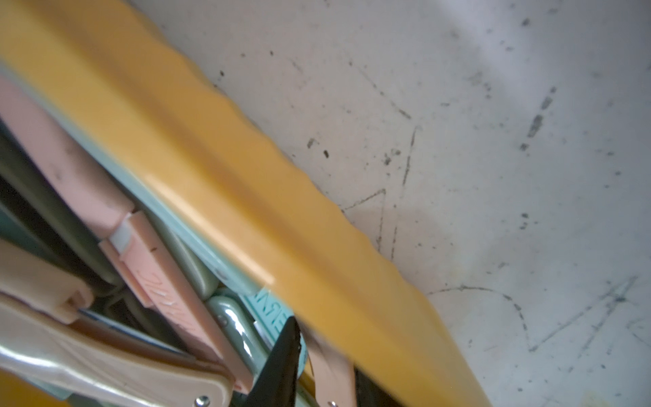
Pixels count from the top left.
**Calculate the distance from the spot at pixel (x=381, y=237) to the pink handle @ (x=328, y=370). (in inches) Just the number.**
2.2

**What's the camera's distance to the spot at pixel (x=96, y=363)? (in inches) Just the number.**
3.2

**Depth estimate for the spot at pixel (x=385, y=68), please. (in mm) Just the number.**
76

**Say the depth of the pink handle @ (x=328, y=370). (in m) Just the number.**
0.096

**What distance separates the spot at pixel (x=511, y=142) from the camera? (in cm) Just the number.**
8.0

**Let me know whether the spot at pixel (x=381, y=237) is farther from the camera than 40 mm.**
Yes.

